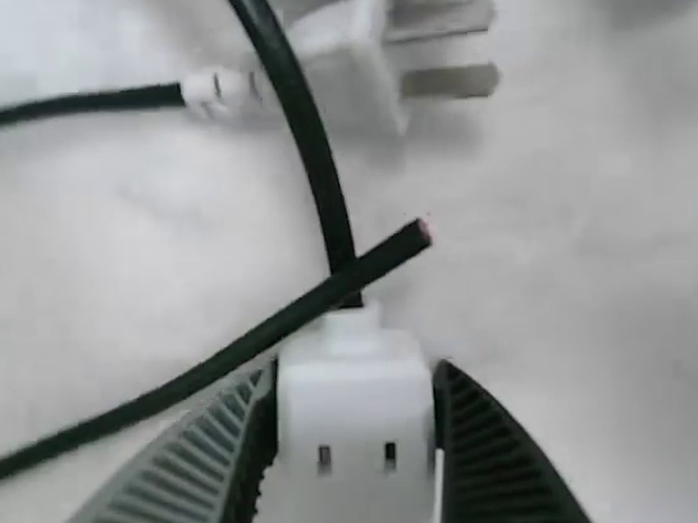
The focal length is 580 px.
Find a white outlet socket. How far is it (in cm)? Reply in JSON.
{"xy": [356, 477], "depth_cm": 11.3}
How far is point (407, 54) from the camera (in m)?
0.107
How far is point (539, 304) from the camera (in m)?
0.122
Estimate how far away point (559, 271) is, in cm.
11.9
